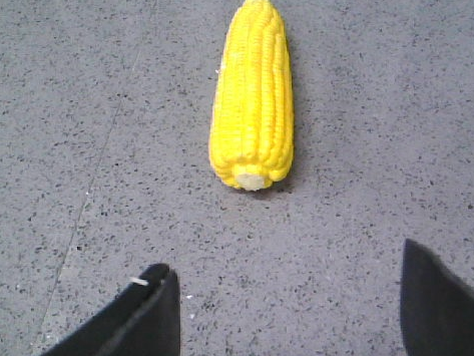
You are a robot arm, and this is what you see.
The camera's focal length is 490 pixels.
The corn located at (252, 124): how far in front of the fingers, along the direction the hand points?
17.5 cm
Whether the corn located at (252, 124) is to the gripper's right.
no
